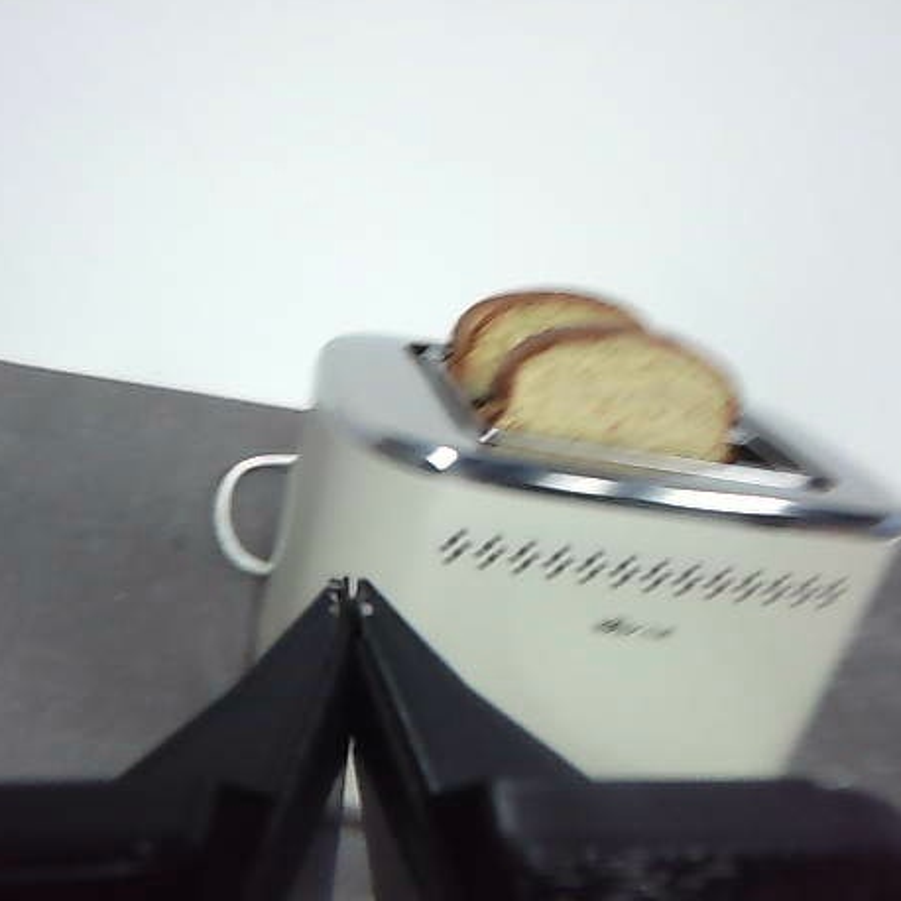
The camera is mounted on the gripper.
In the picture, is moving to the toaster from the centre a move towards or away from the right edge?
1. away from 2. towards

2.

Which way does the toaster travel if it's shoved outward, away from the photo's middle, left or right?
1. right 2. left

1.

